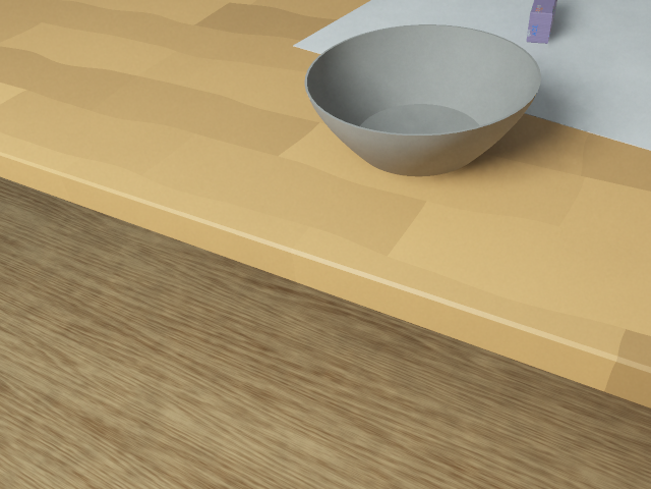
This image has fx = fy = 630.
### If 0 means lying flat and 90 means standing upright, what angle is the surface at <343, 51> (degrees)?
71

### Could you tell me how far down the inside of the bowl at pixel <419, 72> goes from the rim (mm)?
51

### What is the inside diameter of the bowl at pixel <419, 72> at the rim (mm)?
156

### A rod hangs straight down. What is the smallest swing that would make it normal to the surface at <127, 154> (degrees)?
0

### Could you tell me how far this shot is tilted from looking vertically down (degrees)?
48

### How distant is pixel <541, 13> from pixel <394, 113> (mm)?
177

